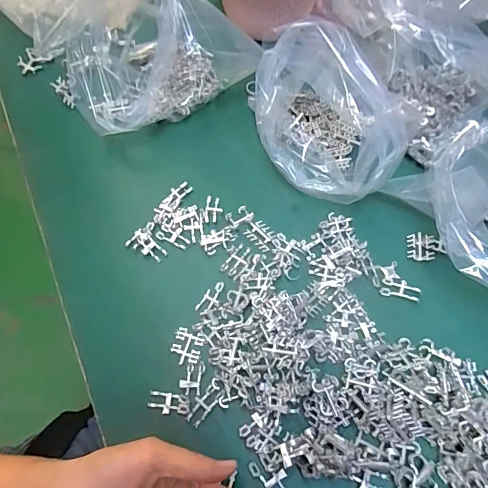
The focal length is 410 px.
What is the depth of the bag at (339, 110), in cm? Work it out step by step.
Edge pixels: (278, 38), (377, 190)
Actual span ≈ 17.2 cm
Apparent span = √((377 - 278)² + (190 - 38)²) = 181 px
Depth = focal length · actual span / apparent span = 410 · 17.2 / 181 = 39.0 cm
